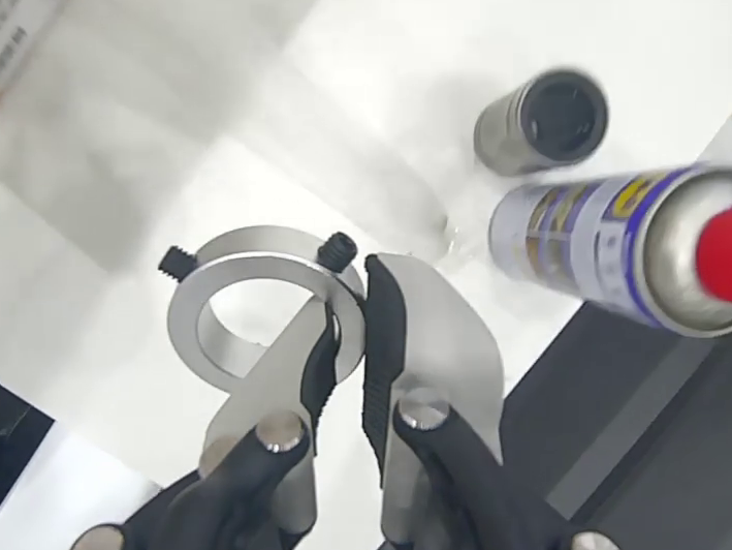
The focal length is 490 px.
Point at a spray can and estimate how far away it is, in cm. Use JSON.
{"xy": [686, 250], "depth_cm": 16.6}
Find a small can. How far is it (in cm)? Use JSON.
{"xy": [552, 122], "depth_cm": 25.2}
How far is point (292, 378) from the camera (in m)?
0.098
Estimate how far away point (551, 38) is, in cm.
31.0
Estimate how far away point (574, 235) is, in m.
0.215
